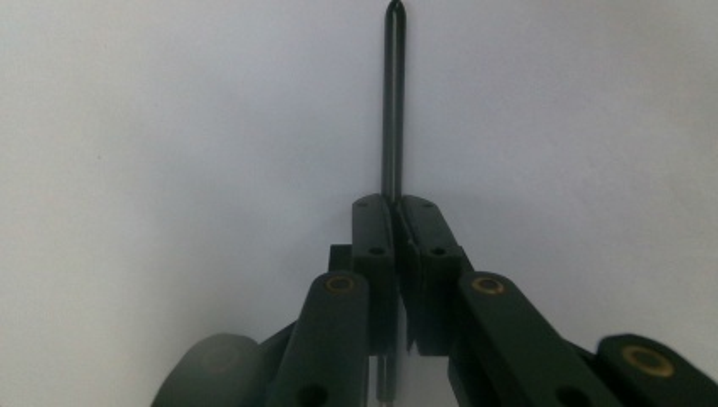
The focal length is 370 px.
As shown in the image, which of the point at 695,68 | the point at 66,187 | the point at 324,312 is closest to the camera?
the point at 324,312

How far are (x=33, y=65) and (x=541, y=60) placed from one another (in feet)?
0.498

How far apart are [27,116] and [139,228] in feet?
0.164

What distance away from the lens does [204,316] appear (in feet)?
0.385

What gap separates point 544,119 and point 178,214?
11.2cm

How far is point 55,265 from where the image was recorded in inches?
4.75

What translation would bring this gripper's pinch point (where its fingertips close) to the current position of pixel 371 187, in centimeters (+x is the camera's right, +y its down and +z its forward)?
(-0.5, -1.1, -0.5)

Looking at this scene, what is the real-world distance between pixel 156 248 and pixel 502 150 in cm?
10.9

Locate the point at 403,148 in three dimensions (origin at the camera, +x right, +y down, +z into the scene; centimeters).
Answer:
(1.3, -1.5, 10.6)

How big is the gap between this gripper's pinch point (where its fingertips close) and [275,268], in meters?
0.037

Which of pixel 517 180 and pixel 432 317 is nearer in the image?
pixel 432 317

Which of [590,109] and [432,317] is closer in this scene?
[432,317]

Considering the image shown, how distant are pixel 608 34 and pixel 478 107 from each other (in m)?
0.038

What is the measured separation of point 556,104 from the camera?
100mm

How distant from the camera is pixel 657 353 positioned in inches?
2.15

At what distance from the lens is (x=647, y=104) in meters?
0.098

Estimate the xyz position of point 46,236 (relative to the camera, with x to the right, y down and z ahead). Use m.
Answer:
(-0.102, 0.011, 0.120)

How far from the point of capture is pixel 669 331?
0.104m

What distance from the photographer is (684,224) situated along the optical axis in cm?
10.0

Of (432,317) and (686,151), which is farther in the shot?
(686,151)

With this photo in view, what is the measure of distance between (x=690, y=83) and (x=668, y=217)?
0.118ft

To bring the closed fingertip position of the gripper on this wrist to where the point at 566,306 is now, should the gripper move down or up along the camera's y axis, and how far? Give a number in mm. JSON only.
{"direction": "down", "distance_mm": 24}

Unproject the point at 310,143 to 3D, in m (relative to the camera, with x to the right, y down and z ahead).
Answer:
(-0.014, -0.017, 0.108)

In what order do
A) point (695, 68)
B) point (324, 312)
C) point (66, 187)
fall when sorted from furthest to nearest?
point (66, 187) > point (695, 68) > point (324, 312)

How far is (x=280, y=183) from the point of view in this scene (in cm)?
11.0

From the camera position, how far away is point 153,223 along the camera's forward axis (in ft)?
0.379

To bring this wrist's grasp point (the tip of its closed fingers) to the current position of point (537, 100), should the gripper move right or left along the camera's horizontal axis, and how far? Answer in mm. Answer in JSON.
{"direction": "right", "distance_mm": 41}
